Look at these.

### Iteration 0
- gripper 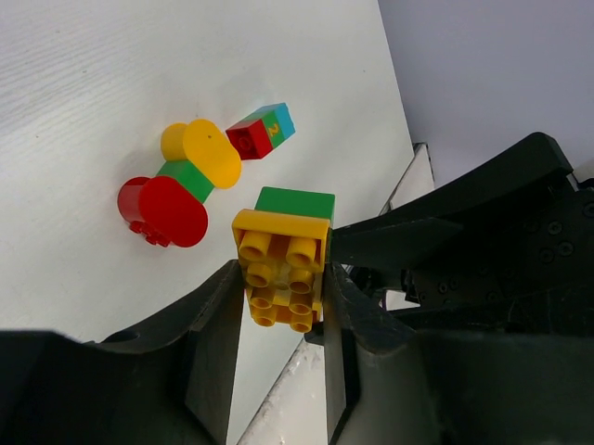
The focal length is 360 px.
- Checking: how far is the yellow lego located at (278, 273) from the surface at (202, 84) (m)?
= 0.241
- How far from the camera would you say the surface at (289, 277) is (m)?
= 0.126
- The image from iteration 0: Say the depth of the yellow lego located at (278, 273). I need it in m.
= 0.129

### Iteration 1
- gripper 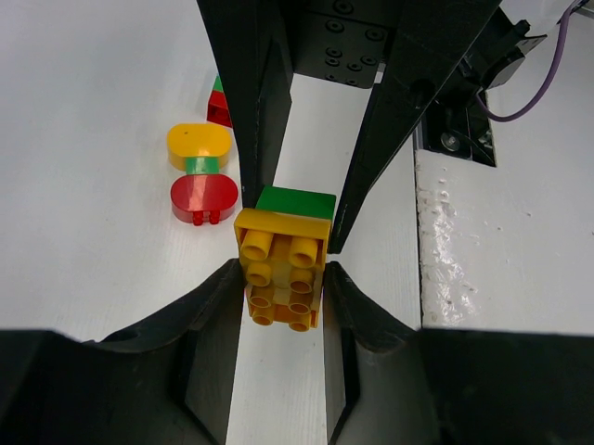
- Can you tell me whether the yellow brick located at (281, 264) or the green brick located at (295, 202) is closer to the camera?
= yellow brick
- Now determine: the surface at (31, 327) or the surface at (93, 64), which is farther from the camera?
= surface at (93, 64)
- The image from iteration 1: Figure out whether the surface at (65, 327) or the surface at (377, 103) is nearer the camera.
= surface at (377, 103)
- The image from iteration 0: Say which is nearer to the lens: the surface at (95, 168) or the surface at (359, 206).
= surface at (95, 168)
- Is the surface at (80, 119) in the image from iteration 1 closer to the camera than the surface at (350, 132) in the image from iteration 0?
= Yes
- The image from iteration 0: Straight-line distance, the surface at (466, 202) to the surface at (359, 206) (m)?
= 0.369
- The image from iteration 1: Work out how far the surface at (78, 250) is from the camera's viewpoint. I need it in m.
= 0.326
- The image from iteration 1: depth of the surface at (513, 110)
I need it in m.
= 0.547
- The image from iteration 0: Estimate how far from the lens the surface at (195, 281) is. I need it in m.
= 0.320
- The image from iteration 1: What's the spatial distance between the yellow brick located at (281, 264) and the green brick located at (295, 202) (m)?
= 0.032
